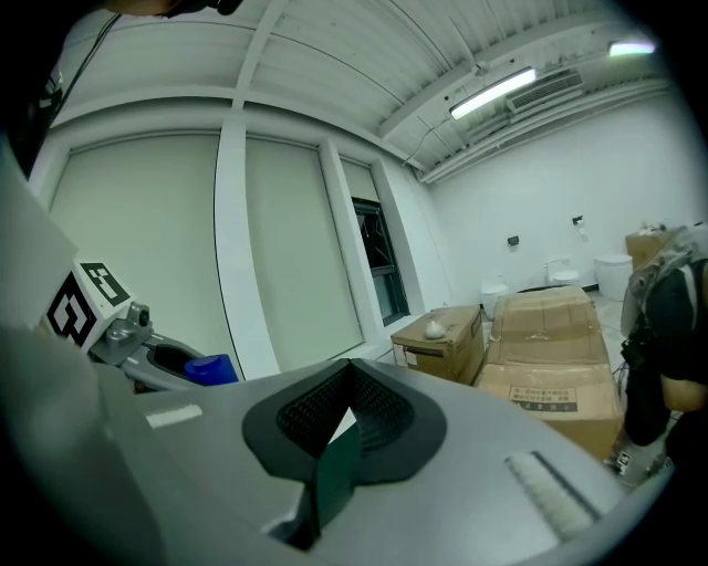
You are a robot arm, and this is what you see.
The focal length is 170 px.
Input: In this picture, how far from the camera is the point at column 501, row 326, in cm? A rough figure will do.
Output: About 63 centimetres.
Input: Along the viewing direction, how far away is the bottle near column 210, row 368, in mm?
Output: 114 millimetres.
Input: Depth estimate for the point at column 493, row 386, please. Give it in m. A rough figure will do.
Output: Maybe 0.45 metres.
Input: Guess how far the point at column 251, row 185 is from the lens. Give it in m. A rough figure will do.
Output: Estimated at 1.06 metres.
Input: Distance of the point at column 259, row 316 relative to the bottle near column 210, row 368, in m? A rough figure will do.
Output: Somewhere around 0.85 metres.
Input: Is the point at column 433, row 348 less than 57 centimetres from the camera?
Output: no
